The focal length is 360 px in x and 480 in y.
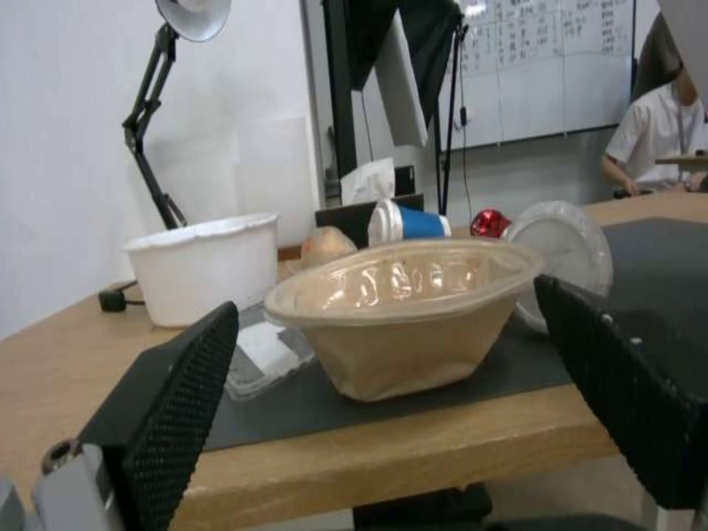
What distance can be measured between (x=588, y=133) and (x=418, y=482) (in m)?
3.14

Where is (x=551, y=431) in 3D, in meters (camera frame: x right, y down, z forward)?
(0.116, 0.071, 0.213)

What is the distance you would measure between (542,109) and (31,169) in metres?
2.82

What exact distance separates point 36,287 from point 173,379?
1.02m

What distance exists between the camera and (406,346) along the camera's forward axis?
228 mm

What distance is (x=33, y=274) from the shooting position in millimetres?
820

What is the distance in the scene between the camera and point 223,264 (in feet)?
1.52

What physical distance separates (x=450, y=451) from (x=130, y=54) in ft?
2.92

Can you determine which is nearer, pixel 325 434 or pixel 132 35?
pixel 325 434

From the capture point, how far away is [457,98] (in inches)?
99.43

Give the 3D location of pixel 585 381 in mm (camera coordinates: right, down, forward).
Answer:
(62, 22, 97)

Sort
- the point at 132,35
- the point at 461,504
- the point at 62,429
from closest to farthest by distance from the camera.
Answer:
the point at 62,429, the point at 132,35, the point at 461,504

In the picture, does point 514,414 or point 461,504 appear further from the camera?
point 461,504

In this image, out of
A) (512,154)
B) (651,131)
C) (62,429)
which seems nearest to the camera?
(62,429)

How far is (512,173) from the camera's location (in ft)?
9.79

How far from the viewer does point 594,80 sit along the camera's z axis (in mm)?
2555

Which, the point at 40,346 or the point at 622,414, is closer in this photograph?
the point at 622,414

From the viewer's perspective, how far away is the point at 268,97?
31.18 inches

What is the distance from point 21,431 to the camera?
29.4 cm

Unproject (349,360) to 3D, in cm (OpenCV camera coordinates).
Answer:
(-0.5, 4.3, 23.3)

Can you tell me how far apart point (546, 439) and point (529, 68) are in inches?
110.45

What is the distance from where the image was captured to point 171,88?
2.552 feet

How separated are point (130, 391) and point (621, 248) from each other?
613 mm
